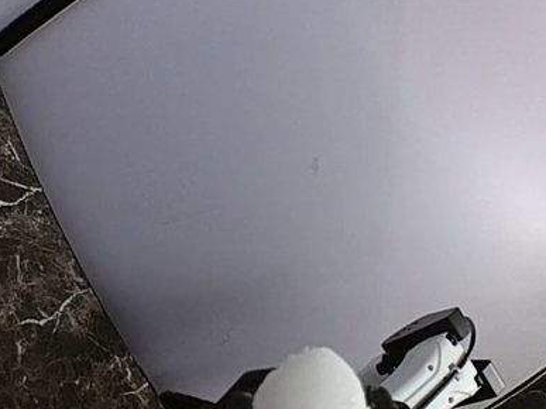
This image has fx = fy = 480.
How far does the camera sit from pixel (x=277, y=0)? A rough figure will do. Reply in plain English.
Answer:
Measured from the camera, pixel (x=277, y=0) is 75 centimetres away.
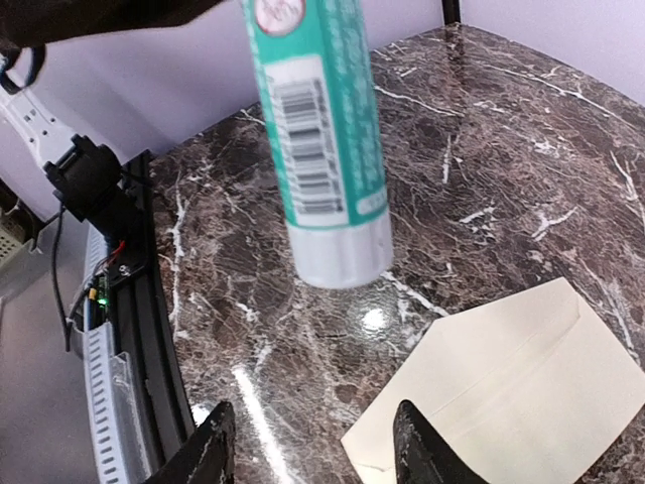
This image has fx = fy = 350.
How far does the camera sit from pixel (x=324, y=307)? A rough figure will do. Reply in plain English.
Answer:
Measured from the camera, pixel (x=324, y=307) is 29 centimetres away.
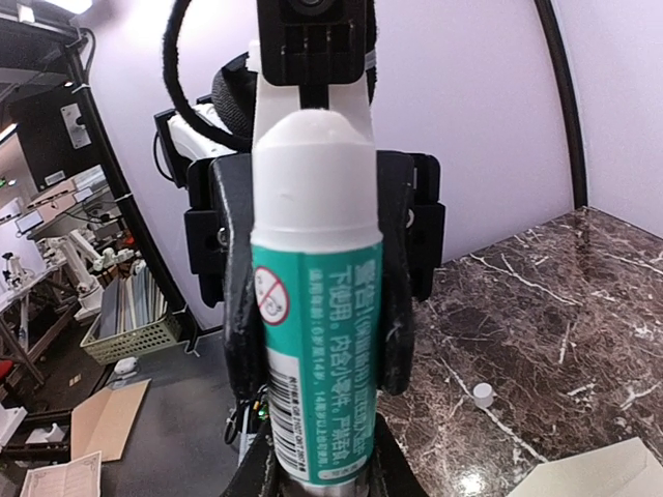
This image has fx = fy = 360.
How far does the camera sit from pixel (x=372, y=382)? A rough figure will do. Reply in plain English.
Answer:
Measured from the camera, pixel (x=372, y=382) is 6 centimetres away.
